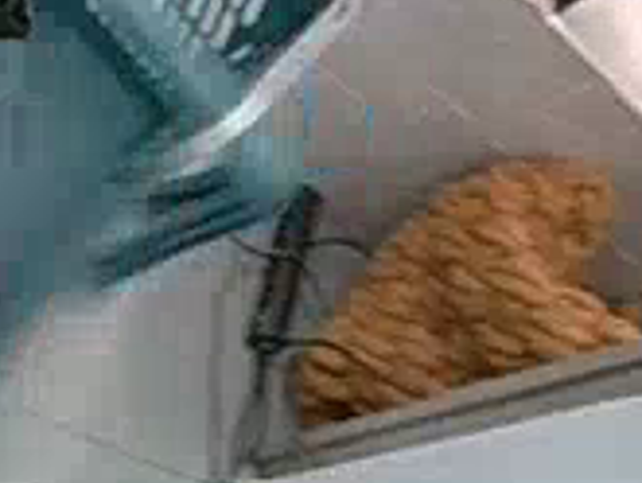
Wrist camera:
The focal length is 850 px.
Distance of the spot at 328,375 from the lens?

109.4 centimeters

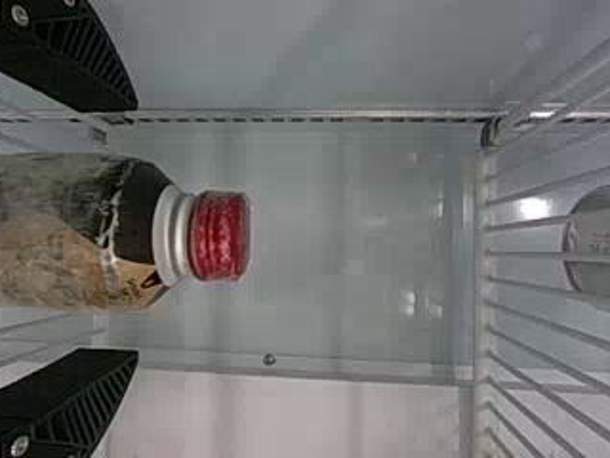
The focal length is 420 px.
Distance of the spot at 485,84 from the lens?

24.2 centimeters

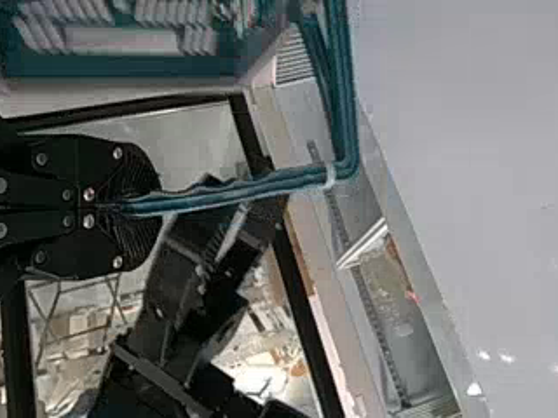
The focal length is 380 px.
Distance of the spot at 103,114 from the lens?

85.2 centimeters

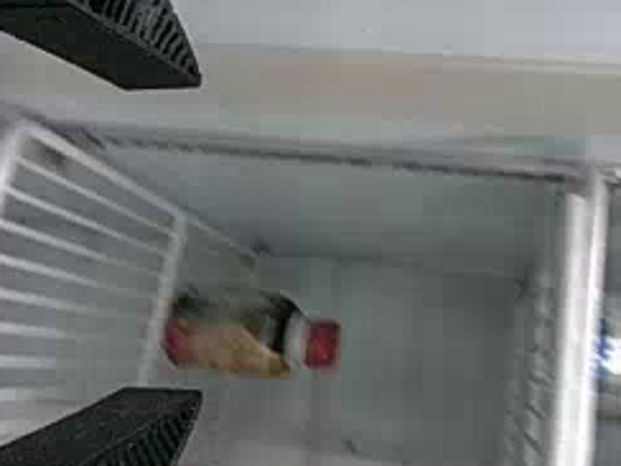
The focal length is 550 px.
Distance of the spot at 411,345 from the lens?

55.3 centimeters

